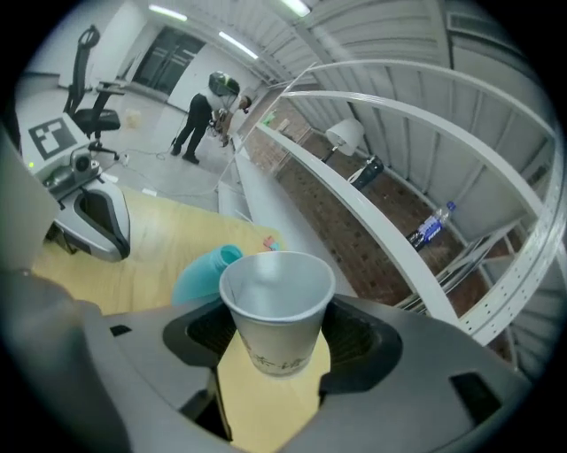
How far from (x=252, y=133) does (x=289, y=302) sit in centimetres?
171.1

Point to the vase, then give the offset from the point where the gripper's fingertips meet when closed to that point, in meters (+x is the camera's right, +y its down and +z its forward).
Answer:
(203, 272), offset (-0.062, -0.013, 0.000)

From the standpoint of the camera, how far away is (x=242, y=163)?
4.316 ft

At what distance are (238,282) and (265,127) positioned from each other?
53.24 inches

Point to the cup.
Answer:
(276,310)

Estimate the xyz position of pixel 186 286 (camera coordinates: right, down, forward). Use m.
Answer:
(-0.095, 0.059, 0.113)

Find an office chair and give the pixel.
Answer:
(97, 120)

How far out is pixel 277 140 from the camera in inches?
32.08

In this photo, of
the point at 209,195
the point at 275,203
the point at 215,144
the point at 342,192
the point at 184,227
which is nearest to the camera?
the point at 184,227

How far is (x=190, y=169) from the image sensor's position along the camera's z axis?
1.699 meters

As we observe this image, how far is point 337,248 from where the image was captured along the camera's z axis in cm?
102.7

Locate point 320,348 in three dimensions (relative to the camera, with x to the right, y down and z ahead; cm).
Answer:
(9.3, 28.3, 24.6)

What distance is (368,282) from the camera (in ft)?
2.632

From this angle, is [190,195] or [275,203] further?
[190,195]

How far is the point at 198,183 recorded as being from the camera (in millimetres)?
1601

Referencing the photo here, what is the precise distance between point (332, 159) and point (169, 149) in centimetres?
251.8

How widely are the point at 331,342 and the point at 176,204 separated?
378 mm

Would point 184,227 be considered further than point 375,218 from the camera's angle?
No

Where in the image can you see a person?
(195, 123)

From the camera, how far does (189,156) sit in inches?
69.08

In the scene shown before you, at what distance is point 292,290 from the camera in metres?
0.101
